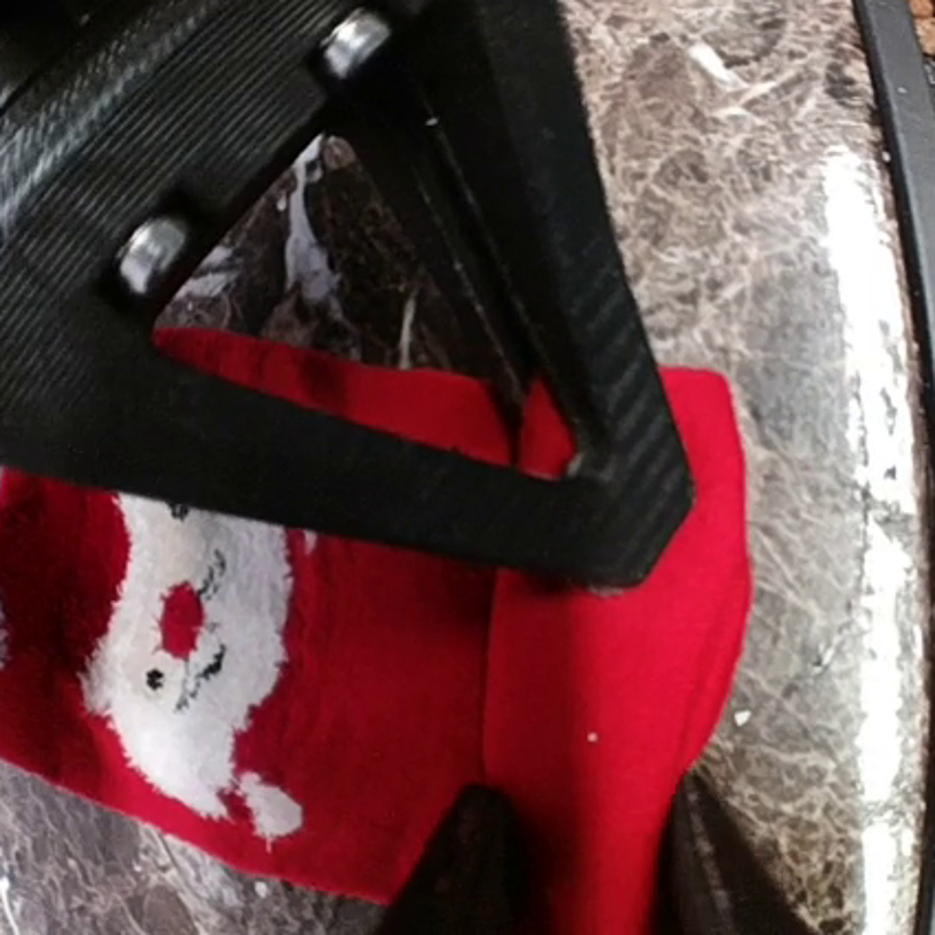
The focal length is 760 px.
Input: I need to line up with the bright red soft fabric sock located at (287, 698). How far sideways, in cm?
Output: 4 centimeters to the left
